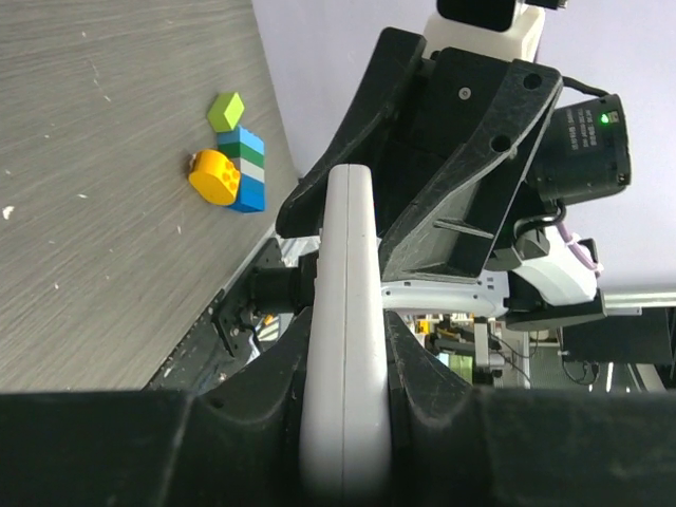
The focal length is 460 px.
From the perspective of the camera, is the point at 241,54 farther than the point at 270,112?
No

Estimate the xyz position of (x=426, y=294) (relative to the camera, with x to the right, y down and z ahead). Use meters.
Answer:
(0.108, 0.049, 0.552)

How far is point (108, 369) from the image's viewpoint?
1.277 ft

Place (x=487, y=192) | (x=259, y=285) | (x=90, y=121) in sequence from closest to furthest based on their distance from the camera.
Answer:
(x=487, y=192), (x=90, y=121), (x=259, y=285)

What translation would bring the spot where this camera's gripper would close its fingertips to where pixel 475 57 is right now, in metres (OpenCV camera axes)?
(0.062, -0.111, 0.062)

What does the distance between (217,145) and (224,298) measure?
0.625ft

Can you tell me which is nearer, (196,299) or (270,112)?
(196,299)

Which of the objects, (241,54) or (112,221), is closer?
(112,221)

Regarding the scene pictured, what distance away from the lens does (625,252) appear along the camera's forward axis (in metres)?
0.803

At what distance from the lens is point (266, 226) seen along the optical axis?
0.695 m

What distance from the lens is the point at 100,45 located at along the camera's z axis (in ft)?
1.331

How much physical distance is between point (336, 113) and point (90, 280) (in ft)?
1.713

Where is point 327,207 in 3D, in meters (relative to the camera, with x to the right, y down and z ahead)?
(-0.003, -0.015, 0.147)

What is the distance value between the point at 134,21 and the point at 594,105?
0.418 metres

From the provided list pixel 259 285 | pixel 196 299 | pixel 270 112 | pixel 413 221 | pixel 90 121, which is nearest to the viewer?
pixel 413 221

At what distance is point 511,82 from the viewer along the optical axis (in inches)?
7.69

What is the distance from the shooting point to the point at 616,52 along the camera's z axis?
2.141ft

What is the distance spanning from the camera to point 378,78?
21.4 cm

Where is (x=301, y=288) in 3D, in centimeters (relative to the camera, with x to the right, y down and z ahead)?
(-4.5, 4.5, 57.8)

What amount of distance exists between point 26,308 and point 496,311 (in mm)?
469

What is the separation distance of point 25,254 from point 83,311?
0.065 metres

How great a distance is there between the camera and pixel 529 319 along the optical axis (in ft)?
1.750

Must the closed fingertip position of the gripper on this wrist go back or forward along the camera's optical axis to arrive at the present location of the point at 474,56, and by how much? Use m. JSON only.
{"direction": "forward", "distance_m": 0.062}

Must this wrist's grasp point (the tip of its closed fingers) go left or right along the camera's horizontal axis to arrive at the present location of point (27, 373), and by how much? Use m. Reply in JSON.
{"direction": "left", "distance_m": 0.218}

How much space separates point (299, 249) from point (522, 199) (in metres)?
0.510

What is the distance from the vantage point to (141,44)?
0.455 meters

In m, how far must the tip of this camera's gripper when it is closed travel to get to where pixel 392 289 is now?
0.409
